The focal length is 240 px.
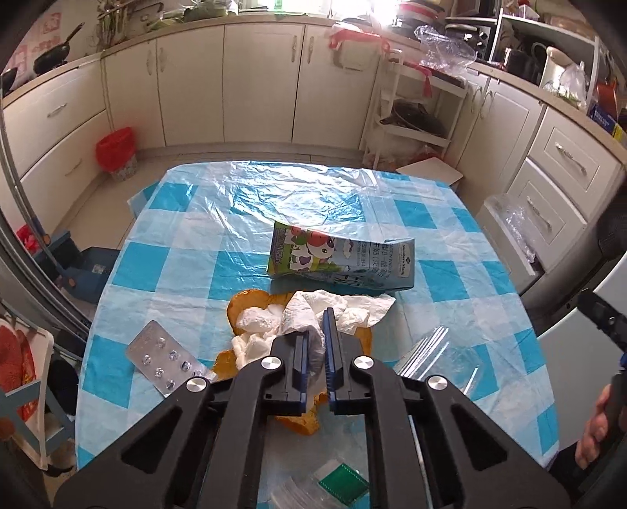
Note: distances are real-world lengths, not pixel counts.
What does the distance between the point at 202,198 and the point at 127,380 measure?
23.1 centimetres

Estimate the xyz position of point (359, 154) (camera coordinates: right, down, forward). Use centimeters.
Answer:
(26.6, -56.1, 125.7)

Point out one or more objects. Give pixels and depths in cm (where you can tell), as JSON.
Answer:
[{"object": "flattened milk carton", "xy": [336, 258], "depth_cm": 18.3}, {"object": "clear plastic sleeve", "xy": [438, 352]}, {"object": "red bag", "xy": [117, 153], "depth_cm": 85.7}, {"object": "brown peel", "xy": [250, 303], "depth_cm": 18.0}, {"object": "crumpled white tissue", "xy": [313, 320], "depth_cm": 10.9}, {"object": "table", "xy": [183, 243], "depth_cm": 23.3}]

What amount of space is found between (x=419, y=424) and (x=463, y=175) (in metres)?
1.13

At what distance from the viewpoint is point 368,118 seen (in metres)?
1.08

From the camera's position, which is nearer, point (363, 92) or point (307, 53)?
point (307, 53)

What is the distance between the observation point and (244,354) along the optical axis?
140 mm

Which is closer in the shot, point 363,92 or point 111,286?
point 111,286

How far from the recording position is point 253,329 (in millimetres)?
157

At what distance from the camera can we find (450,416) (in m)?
0.05

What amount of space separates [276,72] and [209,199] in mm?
992

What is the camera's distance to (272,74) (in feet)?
2.95

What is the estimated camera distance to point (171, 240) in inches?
9.15

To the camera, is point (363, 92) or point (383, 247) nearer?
point (383, 247)

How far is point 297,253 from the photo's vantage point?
18.3cm

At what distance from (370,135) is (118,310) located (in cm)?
118.9

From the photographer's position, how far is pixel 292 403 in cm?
6.6

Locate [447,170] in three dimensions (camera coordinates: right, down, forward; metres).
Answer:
(0.581, -0.360, 0.869)
